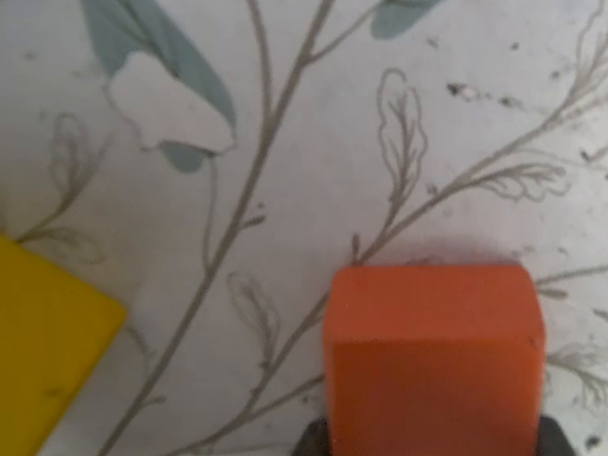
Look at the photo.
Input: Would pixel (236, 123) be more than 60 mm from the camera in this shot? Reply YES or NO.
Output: YES
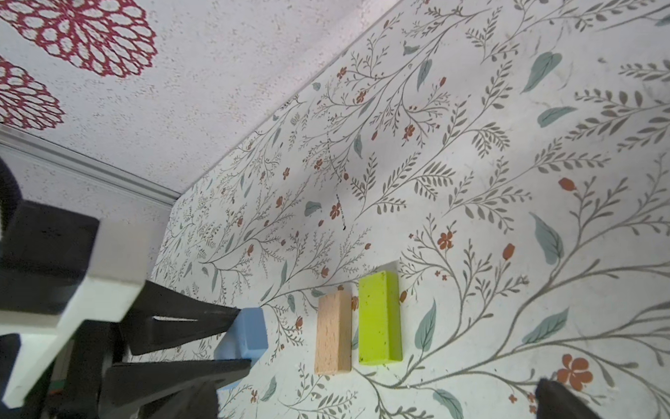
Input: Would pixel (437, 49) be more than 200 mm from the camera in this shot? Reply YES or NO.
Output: YES
